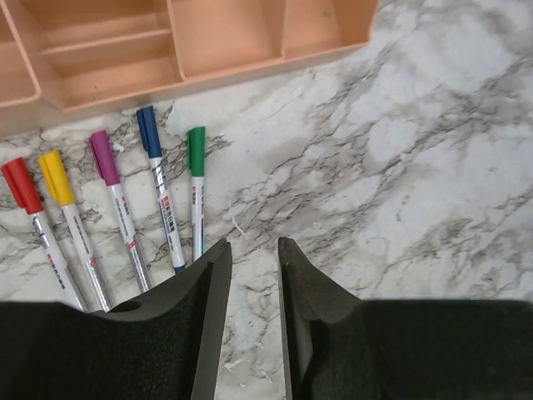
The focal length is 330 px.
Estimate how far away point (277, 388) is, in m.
0.33
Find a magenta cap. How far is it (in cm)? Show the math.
Pixel: (102, 153)
Opposite edges: (96, 132), (111, 185)
Size in pixels = √((111 - 96)² + (185 - 132)²) = 55 px
Physical size ≈ 4.1 cm
Distance from the camera = focal length × physical size / size in pixels = 330 × 4.1 / 55 = 24.6 cm
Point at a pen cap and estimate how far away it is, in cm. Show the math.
Pixel: (19, 179)
Opposite edges: (11, 162), (34, 212)
Size in pixels = √((34 - 11)² + (212 - 162)²) = 55 px
Physical size ≈ 3.8 cm
Distance from the camera = focal length × physical size / size in pixels = 330 × 3.8 / 55 = 22.8 cm
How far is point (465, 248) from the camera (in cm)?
39.5
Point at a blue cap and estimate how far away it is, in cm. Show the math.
Pixel: (145, 114)
Opposite edges: (144, 108), (154, 157)
Size in pixels = √((154 - 144)² + (157 - 108)²) = 50 px
Physical size ≈ 3.9 cm
Distance from the camera = focal length × physical size / size in pixels = 330 × 3.9 / 50 = 25.7 cm
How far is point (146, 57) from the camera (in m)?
0.24
